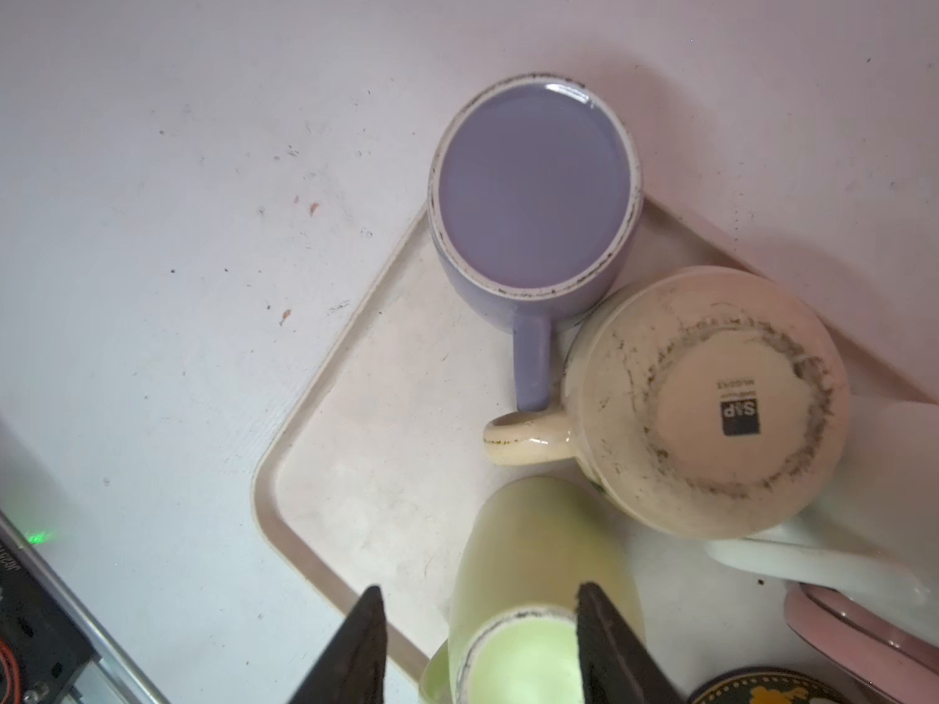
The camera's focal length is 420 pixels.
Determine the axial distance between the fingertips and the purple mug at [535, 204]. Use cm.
9.3 centimeters
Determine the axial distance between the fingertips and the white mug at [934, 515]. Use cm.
2.8 centimeters
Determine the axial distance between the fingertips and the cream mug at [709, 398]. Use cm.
5.2 centimeters
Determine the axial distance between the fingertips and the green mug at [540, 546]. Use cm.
5.0 centimeters
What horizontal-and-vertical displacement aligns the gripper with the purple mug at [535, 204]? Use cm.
2.4 centimeters to the right, then 7.0 centimeters up
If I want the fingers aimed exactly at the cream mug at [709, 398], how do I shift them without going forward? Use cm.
7.7 centimeters to the right, then 2.0 centimeters up
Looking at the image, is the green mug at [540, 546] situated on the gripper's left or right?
right
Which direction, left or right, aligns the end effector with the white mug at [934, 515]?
right
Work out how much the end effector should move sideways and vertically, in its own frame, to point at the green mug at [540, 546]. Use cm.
2.6 centimeters to the right, then 3.9 centimeters down
